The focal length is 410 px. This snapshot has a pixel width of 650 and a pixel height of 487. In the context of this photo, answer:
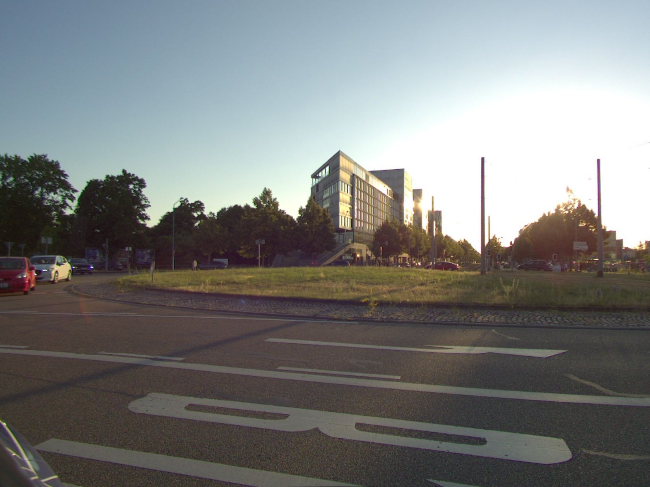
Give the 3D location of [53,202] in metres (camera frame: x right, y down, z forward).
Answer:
(-51.06, -7.50, 77.96)

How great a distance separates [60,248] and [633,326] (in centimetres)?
7518

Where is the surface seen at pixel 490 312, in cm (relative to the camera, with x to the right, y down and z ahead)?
(388, 159, 941)

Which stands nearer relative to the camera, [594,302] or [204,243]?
[594,302]

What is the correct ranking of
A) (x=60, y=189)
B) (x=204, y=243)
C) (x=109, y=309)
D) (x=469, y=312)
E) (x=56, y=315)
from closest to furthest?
(x=469, y=312) → (x=56, y=315) → (x=109, y=309) → (x=204, y=243) → (x=60, y=189)

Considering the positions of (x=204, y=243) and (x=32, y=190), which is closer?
(x=204, y=243)

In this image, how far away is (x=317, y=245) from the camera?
68102mm

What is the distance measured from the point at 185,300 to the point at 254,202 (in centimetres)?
5841

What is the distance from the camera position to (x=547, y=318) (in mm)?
8491

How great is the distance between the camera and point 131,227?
64731 millimetres

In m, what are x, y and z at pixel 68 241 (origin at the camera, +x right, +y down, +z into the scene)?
(-41.77, -0.30, 67.62)

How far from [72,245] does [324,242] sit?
129 ft

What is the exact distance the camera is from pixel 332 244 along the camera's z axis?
71525mm

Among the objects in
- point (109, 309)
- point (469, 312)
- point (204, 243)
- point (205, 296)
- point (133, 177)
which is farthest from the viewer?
point (133, 177)

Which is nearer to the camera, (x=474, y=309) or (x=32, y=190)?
(x=474, y=309)

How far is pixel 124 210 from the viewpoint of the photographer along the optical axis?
65032mm

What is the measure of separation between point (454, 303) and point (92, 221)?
68465 mm

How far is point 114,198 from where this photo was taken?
6473 cm

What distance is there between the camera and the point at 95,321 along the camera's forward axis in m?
9.20

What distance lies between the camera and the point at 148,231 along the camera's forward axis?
7845cm

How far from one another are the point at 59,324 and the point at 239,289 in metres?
6.44

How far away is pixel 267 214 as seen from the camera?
65622mm

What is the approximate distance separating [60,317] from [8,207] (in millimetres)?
78640
